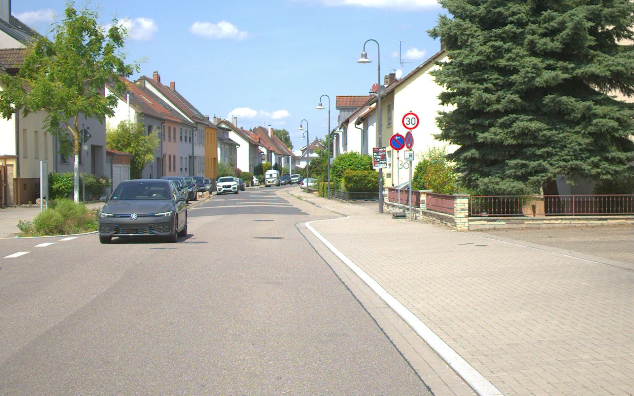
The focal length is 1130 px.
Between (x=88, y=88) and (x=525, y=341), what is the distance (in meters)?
25.8

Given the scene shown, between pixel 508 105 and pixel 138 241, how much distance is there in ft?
35.6

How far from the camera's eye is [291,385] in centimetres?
840

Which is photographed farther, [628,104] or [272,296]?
[628,104]

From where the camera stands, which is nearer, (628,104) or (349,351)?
(349,351)

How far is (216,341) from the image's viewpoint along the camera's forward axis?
34.8ft

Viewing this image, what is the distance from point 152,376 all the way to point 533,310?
5.25 meters

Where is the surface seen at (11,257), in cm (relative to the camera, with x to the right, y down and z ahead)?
(-592, 123, 2208)

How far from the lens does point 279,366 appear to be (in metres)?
9.08

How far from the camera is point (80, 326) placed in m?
11.6

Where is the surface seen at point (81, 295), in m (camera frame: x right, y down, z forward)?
(-3.05, 1.32, 14.75)

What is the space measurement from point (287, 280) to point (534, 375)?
8.70 m

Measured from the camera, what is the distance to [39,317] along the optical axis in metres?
12.4

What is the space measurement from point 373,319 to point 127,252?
11.6 metres

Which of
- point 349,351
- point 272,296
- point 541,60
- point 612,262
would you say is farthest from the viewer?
point 541,60

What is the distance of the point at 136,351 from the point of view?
9.95m

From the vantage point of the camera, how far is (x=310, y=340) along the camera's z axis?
10.7m

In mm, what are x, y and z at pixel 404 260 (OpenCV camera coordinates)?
(1593, 1184, 20210)

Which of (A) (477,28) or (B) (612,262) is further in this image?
(A) (477,28)

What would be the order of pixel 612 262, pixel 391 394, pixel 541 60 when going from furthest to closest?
pixel 541 60 → pixel 612 262 → pixel 391 394

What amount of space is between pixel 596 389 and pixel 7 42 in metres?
57.9

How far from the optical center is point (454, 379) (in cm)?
879

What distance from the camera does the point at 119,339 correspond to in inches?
420
